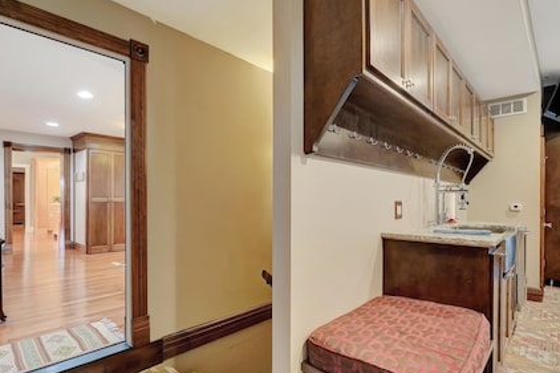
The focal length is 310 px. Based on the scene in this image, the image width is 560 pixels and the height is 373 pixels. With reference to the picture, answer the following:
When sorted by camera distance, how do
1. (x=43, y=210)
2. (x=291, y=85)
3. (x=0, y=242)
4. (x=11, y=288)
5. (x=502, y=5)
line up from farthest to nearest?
(x=43, y=210) → (x=11, y=288) → (x=0, y=242) → (x=502, y=5) → (x=291, y=85)

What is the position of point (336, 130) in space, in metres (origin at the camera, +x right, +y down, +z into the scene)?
(0.28, -0.28, 1.59)

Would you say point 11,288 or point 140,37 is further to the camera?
point 11,288

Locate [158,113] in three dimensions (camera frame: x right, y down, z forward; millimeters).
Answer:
(-884, -522, 2226)

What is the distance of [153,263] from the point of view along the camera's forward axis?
2.16 meters

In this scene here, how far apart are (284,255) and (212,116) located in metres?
1.63

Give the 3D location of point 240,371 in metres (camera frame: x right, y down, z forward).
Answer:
(-0.35, 1.61, 2.63)

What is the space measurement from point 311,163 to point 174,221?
4.33 ft

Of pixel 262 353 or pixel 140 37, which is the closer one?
pixel 140 37

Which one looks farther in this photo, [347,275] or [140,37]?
[140,37]

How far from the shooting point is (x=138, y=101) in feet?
6.86

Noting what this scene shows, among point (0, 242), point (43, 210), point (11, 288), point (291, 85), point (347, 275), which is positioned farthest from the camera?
point (43, 210)

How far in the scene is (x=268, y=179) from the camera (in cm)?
308

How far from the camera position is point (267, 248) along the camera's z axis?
10.1 feet

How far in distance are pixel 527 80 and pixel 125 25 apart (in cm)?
381

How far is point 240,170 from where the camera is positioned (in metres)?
2.82

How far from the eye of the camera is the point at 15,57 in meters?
2.74

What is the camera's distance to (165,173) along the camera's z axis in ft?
7.42

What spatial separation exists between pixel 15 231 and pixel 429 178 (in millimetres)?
10626

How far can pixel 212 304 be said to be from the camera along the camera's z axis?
2.53 metres

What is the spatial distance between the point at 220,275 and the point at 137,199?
98cm

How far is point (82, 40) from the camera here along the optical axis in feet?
6.18

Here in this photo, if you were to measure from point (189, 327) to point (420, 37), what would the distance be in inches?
99.5
